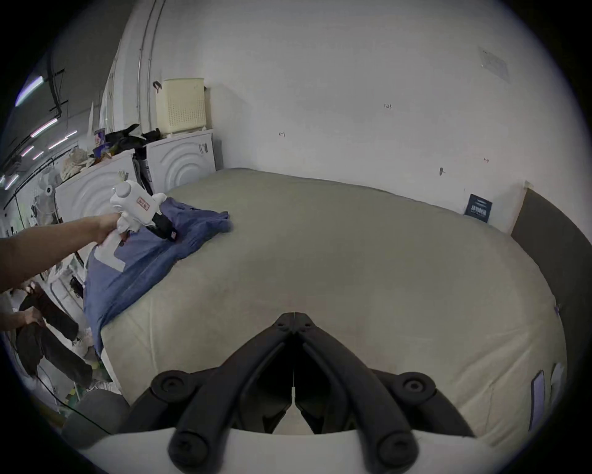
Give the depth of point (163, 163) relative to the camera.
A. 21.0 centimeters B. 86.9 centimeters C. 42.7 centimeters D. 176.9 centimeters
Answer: B.
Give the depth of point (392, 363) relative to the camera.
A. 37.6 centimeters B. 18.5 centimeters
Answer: B.
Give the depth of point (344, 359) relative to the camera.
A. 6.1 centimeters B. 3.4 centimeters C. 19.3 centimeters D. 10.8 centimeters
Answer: A.
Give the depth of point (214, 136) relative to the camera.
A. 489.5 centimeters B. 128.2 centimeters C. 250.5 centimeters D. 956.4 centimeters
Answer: B.
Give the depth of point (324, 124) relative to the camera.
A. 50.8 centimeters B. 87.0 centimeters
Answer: B.
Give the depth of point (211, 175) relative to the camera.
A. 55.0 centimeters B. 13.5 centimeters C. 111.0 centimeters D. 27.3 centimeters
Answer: C.
